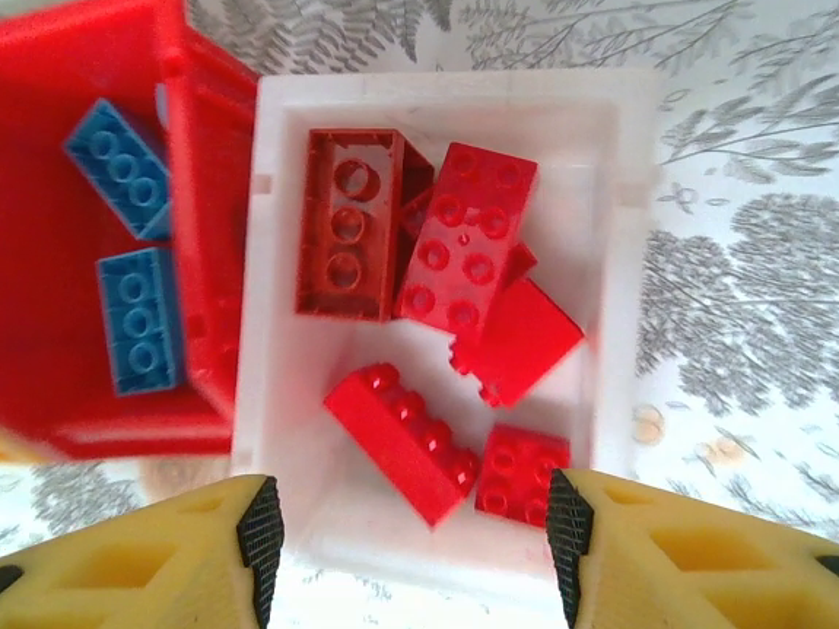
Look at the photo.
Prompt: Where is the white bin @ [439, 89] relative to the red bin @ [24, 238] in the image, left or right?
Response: right

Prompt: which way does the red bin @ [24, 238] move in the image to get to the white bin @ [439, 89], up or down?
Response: up

